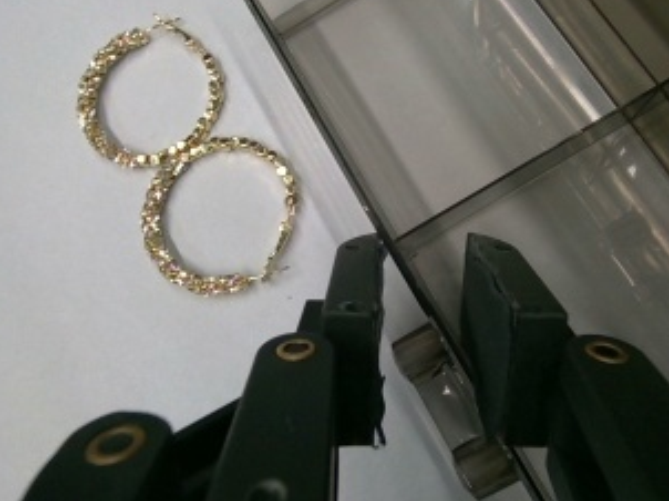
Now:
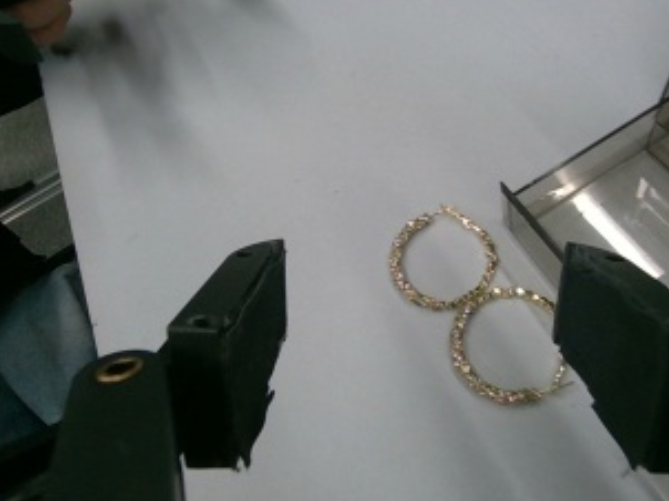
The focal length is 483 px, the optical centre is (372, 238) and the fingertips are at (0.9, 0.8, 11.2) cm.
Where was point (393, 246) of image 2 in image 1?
[89, 75]
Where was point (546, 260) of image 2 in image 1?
[283, 99]
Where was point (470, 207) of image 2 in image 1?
[200, 19]
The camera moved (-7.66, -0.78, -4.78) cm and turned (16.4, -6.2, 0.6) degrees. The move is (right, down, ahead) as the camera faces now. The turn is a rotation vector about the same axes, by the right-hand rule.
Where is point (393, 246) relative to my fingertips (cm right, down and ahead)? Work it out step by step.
Match in image 1: (89, 75)
Lens distortion: small
With the camera's turn undone = (89, 75) rotated by (-16.4, 6.2, -0.6) degrees = (166, 226)
Shift in x = 166 - 393 = -227 px
Pixels from centre = 166 - 372 = -206 px
Depth = (focal length * move right - pixels from centre * move ahead) / shift = (483 * (-7.66) - (-206) * (-4.78)) / (-227) = (-3699.78 - 984.68) / (-227) = -4684.46 / (-227) = 20.6 cm
Right of the camera = (x - centre x) * depth / focal length = (393 - 372) * 20.6 / 483 = 0.9 cm
Down from the camera = (y - centre y) * depth / focal length = (246 - 238) * 20.6 / 483 = 0.3 cm
Offset = (right, down, depth) - fingertips = (0.9, 0.3, 20.6) - (0.9, 0.8, 11.2) = (0.0, -0.5, 9.4) cm
If I closed now, would that point be between the fingertips? no
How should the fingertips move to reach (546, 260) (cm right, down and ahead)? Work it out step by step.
Match in image 1: (283, 99)
Lens distortion: small
With the camera's turn undone = (283, 99) rotated by (-16.4, 6.2, -0.6) degrees = (338, 243)
Shift in x = 338 - 546 = -208 px
Pixels from centre = 338 - 372 = -34 px
Depth = (focal length * move right - pixels from centre * move ahead) / shift = (483 * (-7.66) - (-34) * (-4.78)) / (-208) = (-3699.78 - 162.52) / (-208) = -3862.3 / (-208) = 18.6 cm
Right of the camera = (x - centre x) * depth / focal length = (546 - 372) * 18.6 / 483 = 6.7 cm
Down from the camera = (y - centre y) * depth / focal length = (260 - 238) * 18.6 / 483 = 0.8 cm
Offset = (right, down, depth) - fingertips = (6.7, 0.8, 18.6) - (0.9, 0.8, 11.2) = (5.8, 0.0, 7.4) cm
If I closed now, would that point be between the fingertips? no
